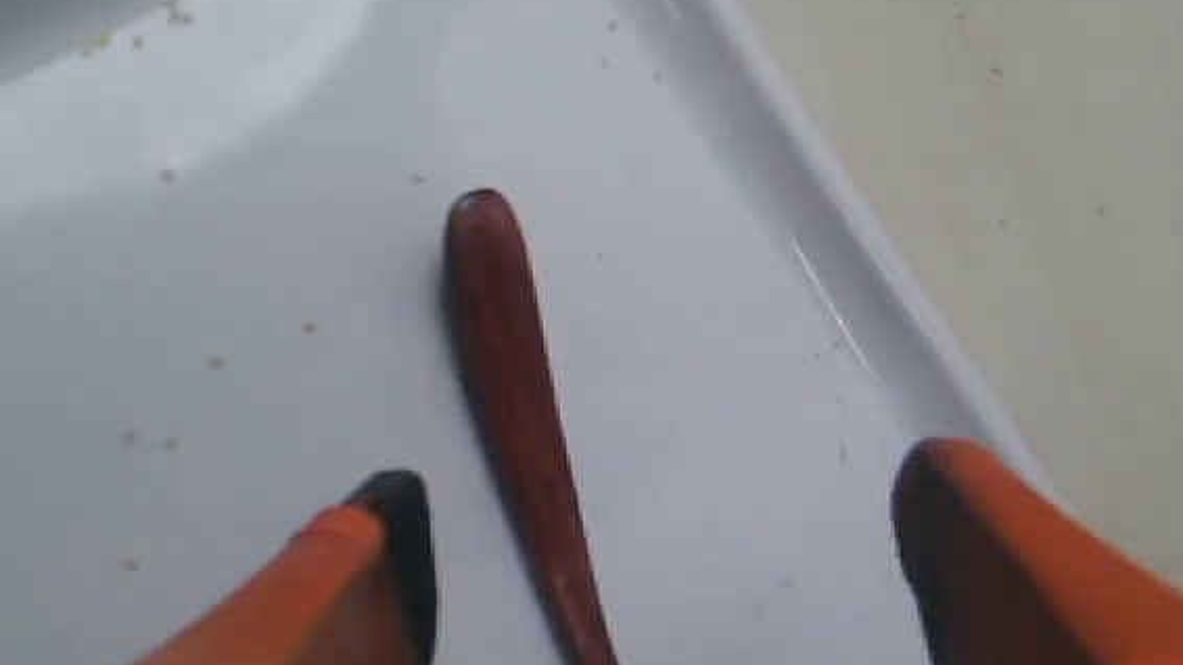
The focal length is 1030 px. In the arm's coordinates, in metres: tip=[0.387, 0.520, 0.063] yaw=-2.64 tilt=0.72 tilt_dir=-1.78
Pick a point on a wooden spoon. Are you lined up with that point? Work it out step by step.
Wooden spoon: at (515, 367)
Going straight down, the gripper lands at: (461, 507)
Offset right in the image ≈ 0.005 m
Offset up in the image ≈ 0.024 m
Image right, in the arm's axes = (cos(yaw), sin(yaw)) = (cos(-2.64), sin(-2.64)) = (-0.877, -0.481)
Image up, in the arm's axes = (-sin(yaw), cos(yaw)) = (0.481, -0.877)
Move = offset right × image right + offset up × image up = 0.005 × (-0.877, -0.481) + 0.024 × (0.481, -0.877) = (0.007, -0.023) m
Goal = tip + move = (0.387, 0.520) + (0.007, -0.023) = (0.394, 0.497) m
Distance to move = √(0.007² + (-0.023)²) = 0.024 m
Lined up (within 0.02 m)? 0.024 ≥ 0.02, so no
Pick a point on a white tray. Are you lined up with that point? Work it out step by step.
White tray: at (251, 116)
Going straight down, the gripper lands at: (461, 507)
Offset right in the image ≈ -0.040 m
Offset up in the image ≈ 0.065 m
Image right, in the arm's axes = (cos(yaw), sin(yaw)) = (cos(-2.64), sin(-2.64)) = (-0.877, -0.481)
Image up, in the arm's axes = (-sin(yaw), cos(yaw)) = (0.481, -0.877)
Move = offset right × image right + offset up × image up = -0.040 × (-0.877, -0.481) + 0.065 × (0.481, -0.877) = (0.066, -0.038) m
Goal = tip + move = (0.387, 0.520) + (0.066, -0.038) = (0.453, 0.482) m
Distance to move = √(0.066² + (-0.038)²) = 0.076 m
Lined up (within 0.02 m)? 0.076 ≥ 0.02, so no
